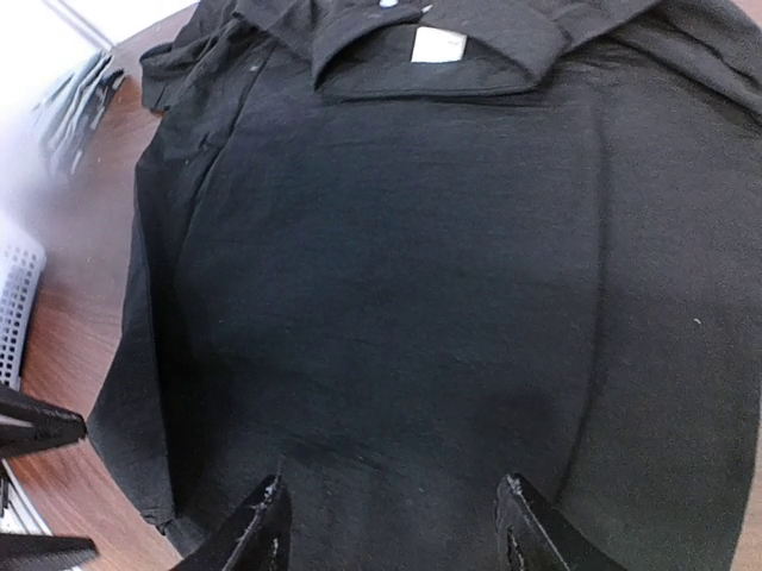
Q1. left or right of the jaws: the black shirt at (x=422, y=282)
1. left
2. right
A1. 2.

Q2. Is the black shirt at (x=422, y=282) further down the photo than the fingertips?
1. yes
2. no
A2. 2.

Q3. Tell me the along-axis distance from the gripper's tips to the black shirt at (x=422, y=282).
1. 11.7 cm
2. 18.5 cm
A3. 1.

